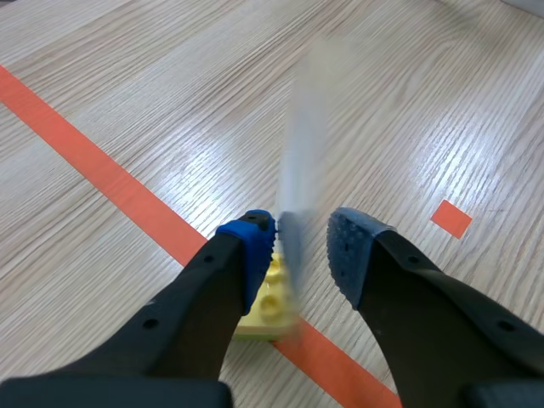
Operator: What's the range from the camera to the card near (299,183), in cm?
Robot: Roughly 21.2 cm
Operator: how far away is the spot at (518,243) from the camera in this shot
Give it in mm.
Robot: Roughly 197 mm
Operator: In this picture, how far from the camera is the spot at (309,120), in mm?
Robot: Roughly 237 mm
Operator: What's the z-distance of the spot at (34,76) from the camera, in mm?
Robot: Roughly 248 mm
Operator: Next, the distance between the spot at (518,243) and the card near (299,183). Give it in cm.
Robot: Roughly 13.6 cm
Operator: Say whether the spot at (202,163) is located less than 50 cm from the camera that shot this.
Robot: Yep
